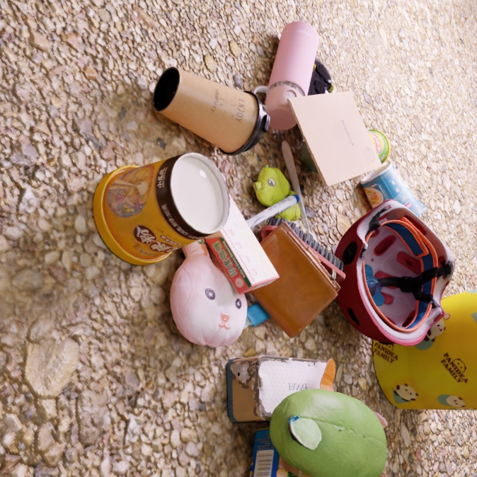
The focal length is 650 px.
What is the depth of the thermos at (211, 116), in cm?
86.4
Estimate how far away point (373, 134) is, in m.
1.121
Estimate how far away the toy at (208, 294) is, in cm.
81.6
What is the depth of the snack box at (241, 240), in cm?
84.2
